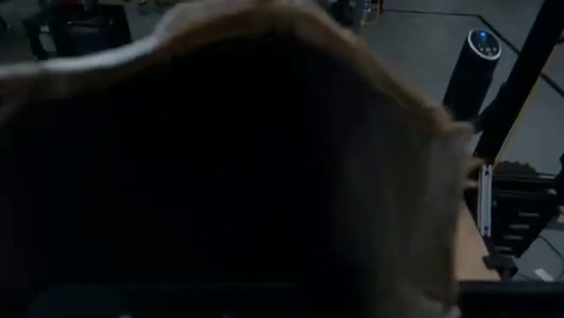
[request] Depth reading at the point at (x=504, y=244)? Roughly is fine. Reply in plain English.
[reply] I'd estimate 0.9 m.
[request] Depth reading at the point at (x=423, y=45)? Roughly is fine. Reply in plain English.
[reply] I'd estimate 3.8 m.
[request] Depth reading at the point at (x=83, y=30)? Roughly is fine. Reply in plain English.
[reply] I'd estimate 2.6 m.
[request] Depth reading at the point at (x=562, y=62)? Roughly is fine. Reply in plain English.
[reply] I'd estimate 3.7 m.
